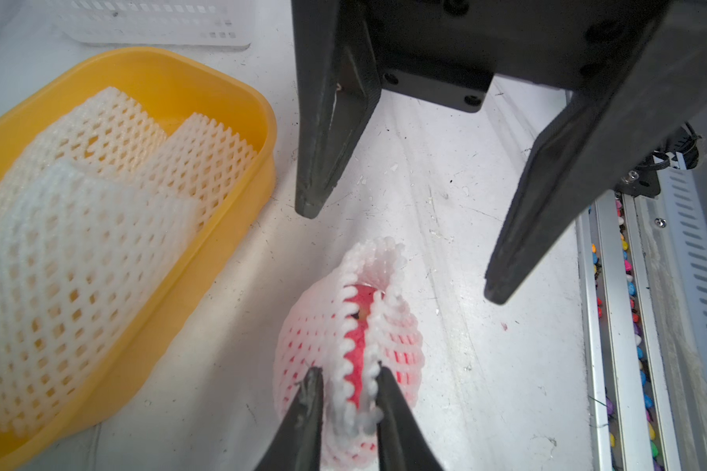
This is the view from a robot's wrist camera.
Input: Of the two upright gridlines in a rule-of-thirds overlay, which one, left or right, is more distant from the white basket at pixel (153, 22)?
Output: right
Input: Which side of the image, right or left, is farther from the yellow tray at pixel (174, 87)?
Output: right
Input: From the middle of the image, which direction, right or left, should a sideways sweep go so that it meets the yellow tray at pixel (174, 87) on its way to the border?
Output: left
